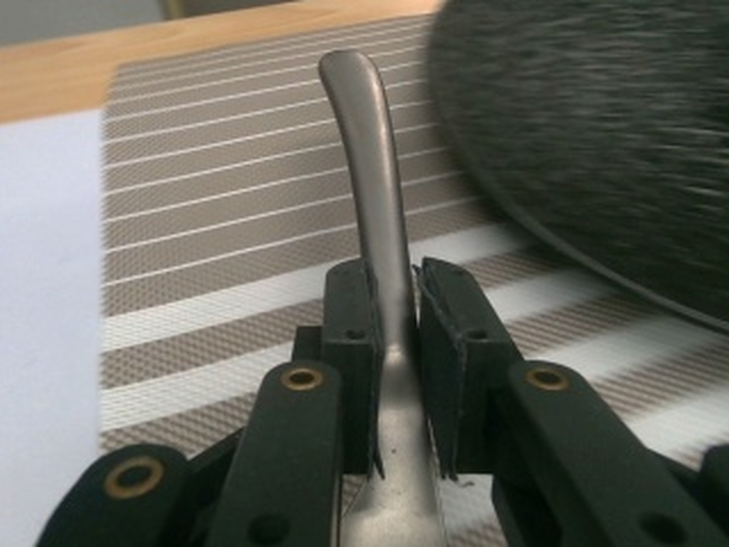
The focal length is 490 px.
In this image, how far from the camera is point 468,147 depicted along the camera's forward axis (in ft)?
0.475

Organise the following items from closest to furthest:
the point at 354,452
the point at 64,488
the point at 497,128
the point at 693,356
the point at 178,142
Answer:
1. the point at 354,452
2. the point at 64,488
3. the point at 693,356
4. the point at 497,128
5. the point at 178,142

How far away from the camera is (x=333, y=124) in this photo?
18.5 centimetres

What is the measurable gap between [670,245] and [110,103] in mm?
201

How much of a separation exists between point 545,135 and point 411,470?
4.64 inches

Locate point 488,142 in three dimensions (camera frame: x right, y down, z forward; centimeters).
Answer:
(3.7, -3.9, 14.9)

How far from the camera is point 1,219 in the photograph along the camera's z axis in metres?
0.156

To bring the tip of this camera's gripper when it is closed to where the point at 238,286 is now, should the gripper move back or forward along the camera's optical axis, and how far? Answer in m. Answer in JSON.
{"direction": "forward", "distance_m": 0.031}

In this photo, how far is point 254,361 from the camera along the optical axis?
0.130 meters

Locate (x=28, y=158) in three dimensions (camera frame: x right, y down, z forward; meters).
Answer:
(-0.122, -0.042, 0.172)

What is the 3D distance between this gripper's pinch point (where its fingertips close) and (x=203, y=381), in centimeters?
5.4

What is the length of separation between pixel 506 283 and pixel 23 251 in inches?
5.85

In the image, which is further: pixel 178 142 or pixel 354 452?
pixel 178 142

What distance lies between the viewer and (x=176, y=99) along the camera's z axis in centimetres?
19.2

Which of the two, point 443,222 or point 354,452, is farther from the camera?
point 443,222

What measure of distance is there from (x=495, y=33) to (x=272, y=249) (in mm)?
117

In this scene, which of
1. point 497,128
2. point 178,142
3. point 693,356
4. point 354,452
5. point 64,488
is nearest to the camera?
point 354,452

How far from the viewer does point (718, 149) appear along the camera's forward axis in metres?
0.169

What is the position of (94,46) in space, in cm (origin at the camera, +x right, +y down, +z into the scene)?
(-13.8, -11.6, 24.4)

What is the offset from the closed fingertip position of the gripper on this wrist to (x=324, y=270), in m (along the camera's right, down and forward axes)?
(-0.018, -0.007, 0.034)

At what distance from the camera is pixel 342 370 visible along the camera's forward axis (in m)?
0.074

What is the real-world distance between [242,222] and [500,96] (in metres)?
0.094

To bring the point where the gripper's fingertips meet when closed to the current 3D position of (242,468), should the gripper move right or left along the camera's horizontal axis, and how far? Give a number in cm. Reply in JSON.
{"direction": "left", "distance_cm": 1.9}

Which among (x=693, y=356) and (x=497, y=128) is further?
(x=497, y=128)

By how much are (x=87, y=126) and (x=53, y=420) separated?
0.115 meters

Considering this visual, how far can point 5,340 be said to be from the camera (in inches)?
5.20

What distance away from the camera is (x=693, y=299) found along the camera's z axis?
0.119m
